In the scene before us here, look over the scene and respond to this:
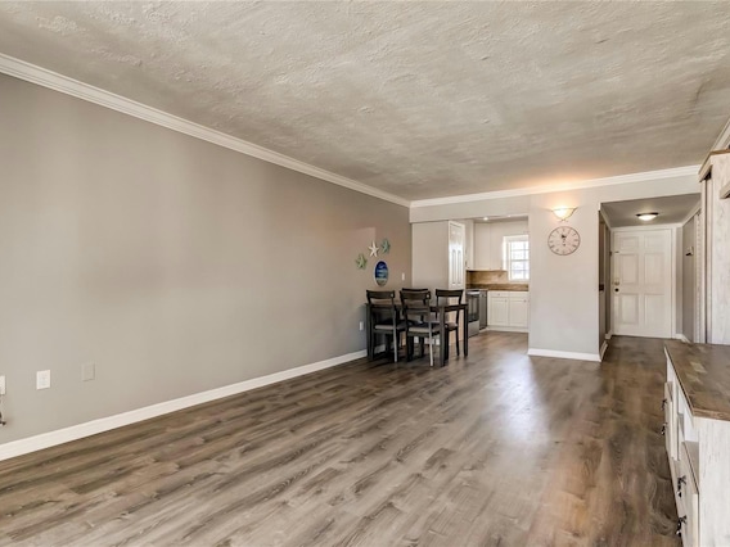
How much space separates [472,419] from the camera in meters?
3.21

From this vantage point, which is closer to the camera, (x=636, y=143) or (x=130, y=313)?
(x=130, y=313)

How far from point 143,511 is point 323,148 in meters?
3.38

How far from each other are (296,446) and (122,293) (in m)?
1.76

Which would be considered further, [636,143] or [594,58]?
[636,143]

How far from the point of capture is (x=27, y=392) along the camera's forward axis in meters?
2.62

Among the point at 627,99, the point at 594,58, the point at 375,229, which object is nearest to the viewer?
the point at 594,58

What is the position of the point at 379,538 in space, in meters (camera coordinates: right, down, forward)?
(0.07, 1.16, 1.75)

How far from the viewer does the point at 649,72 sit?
2.60 meters

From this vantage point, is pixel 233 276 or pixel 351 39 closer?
pixel 351 39

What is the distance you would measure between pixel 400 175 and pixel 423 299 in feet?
5.49

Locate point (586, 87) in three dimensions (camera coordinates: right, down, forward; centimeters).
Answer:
(156, -131, 282)

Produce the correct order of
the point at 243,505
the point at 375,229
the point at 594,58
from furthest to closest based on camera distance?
the point at 375,229, the point at 594,58, the point at 243,505

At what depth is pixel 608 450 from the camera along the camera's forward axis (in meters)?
2.63

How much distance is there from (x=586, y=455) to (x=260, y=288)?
125 inches

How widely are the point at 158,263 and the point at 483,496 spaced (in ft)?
9.56

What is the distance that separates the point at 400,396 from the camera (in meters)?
3.86

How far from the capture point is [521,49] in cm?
235

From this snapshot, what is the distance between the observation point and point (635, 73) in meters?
2.62

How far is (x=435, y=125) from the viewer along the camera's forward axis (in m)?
3.54

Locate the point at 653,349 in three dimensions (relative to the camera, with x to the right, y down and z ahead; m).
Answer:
(4.53, 1.20, 6.29)

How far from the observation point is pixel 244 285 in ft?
13.3

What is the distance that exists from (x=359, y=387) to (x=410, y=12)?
3.32 metres
